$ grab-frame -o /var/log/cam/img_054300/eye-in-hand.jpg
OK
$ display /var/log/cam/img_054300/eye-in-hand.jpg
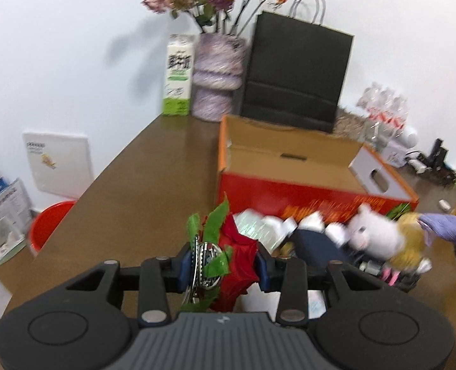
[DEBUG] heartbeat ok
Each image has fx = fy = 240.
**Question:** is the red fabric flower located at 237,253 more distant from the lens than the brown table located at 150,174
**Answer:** no

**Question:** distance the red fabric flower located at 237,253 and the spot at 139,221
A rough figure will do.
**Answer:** ~0.20 m

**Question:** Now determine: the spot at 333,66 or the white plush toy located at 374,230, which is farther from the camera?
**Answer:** the spot at 333,66

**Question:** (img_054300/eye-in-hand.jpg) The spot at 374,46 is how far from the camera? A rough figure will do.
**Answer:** ~0.56 m

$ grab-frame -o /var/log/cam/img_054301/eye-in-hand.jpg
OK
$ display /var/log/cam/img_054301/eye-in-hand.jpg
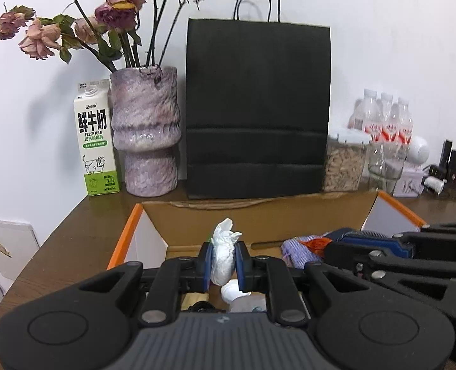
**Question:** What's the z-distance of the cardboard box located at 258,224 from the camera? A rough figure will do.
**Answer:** ~0.29 m

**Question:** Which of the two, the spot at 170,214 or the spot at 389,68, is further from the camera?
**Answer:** the spot at 389,68

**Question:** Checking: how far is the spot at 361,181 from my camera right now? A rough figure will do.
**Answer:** ~0.47 m

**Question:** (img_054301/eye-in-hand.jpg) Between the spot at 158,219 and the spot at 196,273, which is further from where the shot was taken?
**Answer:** the spot at 158,219

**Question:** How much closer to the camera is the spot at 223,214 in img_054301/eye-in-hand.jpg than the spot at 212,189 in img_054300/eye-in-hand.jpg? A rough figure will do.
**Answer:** 0.09 m

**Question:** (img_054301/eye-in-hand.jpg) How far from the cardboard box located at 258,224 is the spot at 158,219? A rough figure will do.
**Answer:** ~0.12 m

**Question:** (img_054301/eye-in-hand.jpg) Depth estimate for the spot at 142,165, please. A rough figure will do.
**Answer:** ~0.42 m

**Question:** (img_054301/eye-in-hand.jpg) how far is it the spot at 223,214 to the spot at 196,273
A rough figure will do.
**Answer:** ~0.18 m

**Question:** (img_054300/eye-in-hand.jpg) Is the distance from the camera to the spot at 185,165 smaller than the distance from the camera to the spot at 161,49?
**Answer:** yes

